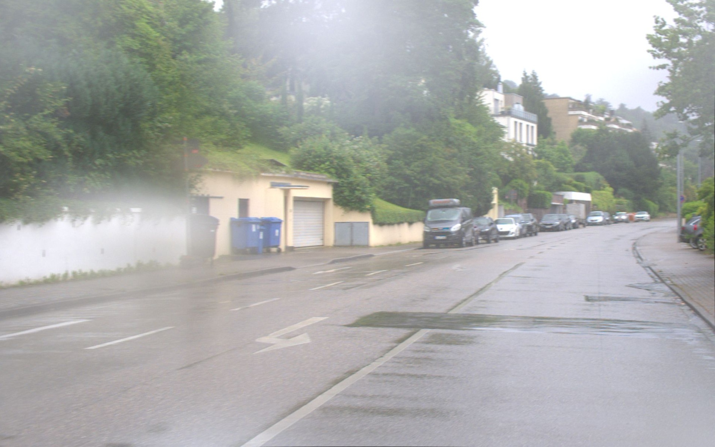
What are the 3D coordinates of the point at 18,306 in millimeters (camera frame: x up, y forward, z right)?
(-1416, 20875, -5500)

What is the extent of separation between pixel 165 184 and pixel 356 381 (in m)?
23.0

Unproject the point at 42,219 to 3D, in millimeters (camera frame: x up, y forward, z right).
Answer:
(-19, 26059, -6391)

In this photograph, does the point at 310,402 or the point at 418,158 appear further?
the point at 418,158

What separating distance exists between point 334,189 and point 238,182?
11.8 metres

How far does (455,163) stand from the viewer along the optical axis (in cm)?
7310

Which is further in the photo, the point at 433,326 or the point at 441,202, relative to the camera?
the point at 441,202

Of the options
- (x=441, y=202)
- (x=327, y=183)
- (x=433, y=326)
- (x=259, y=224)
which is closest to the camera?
(x=433, y=326)

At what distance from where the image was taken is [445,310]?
781 inches

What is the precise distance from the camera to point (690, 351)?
48.5 feet

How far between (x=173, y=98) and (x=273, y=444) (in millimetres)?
26577

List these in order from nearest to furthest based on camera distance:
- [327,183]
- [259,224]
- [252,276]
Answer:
[252,276] < [259,224] < [327,183]

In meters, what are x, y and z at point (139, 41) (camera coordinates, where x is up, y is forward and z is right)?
(5.05, 36.66, -6.19)

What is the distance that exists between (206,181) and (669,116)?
13.1 metres

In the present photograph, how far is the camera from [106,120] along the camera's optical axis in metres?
30.3

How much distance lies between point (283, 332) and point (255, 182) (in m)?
31.8

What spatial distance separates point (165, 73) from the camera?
111 feet

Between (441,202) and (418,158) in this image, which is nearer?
(441,202)

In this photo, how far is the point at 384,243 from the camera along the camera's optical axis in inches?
2342

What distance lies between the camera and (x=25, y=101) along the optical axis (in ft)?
85.4

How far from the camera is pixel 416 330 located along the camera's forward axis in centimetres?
1630

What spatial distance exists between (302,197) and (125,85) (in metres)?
21.6

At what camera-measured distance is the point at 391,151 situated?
64.4 meters
